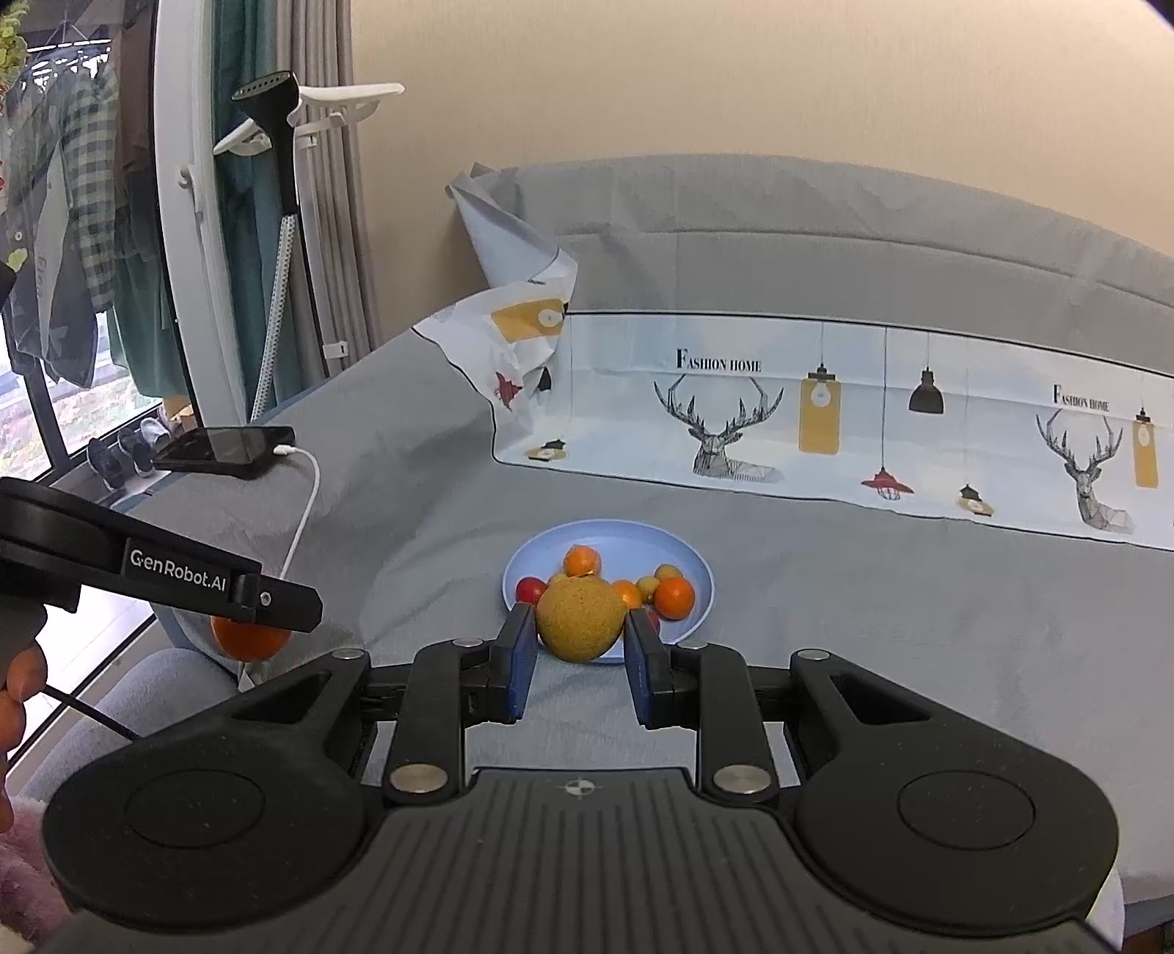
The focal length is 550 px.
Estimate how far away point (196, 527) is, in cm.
35.7
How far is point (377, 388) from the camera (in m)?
0.59
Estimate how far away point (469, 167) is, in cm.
94.2
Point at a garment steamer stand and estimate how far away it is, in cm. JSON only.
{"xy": [291, 212], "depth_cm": 74.2}
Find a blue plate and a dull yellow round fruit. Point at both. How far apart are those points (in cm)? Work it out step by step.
Blue plate: at (529, 566), depth ≈ 54.2 cm
Dull yellow round fruit: at (579, 621), depth ≈ 12.9 cm
Difference across the image ≈ 6.8 cm
Depth difference = 54.2 − 12.9 = 41.3 cm
Distance = √(difference across the image² + depth difference²) = √(6.8² + 41.3²) = 41.9 cm
